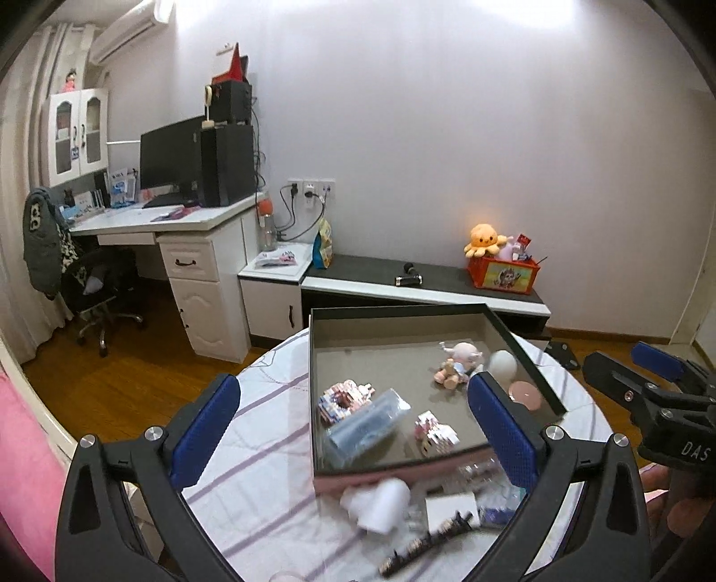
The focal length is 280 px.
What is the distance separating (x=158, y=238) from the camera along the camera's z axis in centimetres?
94.5

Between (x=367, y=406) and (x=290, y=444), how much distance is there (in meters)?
0.100

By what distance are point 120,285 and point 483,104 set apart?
7.200ft

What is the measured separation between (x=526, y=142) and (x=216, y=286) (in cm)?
160.8

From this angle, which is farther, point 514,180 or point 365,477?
point 514,180

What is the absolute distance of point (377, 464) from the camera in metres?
0.242

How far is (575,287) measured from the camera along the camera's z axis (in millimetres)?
1332

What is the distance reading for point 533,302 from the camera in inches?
44.27

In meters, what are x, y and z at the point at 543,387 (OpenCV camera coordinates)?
(0.237, 0.114, 0.265)

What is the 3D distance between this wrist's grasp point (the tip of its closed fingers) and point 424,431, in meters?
0.171

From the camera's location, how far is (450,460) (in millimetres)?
204

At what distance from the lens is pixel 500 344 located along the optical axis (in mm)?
368

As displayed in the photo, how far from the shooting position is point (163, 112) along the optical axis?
1135mm

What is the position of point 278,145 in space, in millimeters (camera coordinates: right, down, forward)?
(-368, -757, 1217)

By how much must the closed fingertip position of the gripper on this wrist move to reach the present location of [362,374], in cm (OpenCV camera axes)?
(1.5, 6.9, 22.2)

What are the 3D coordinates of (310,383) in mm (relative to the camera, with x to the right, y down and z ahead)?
(-42, 93, 276)

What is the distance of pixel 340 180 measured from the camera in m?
1.280

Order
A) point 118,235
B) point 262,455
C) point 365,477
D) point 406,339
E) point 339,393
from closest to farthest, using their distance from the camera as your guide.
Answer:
point 365,477 → point 262,455 → point 339,393 → point 406,339 → point 118,235

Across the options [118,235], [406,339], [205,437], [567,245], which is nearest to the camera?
[205,437]

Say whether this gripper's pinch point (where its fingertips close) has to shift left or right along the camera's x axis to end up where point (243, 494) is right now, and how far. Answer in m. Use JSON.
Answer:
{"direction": "left", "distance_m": 0.104}

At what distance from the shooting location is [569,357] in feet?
4.313

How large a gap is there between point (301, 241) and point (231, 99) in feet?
2.731

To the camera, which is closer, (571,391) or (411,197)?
(571,391)

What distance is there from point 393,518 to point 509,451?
0.158 metres

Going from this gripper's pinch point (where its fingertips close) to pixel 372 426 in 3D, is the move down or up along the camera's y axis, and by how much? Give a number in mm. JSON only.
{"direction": "down", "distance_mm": 82}

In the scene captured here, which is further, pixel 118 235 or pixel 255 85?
pixel 255 85

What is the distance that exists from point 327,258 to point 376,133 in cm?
65.7
